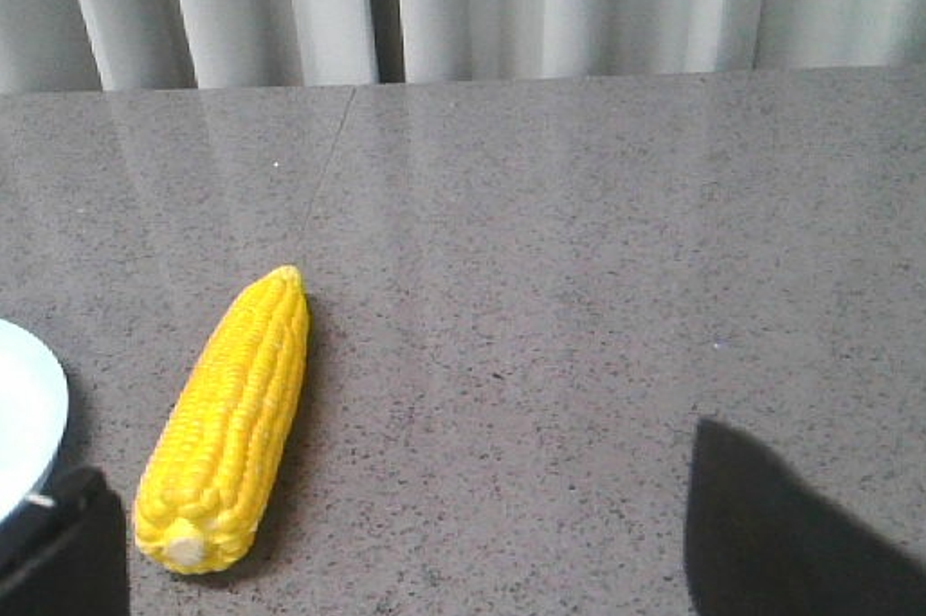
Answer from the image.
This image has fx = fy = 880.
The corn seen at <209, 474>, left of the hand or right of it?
Left.

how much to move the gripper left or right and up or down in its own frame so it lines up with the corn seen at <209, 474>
Left by 71 millimetres; down by 108 millimetres.

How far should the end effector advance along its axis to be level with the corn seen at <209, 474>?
Roughly 179 millimetres.

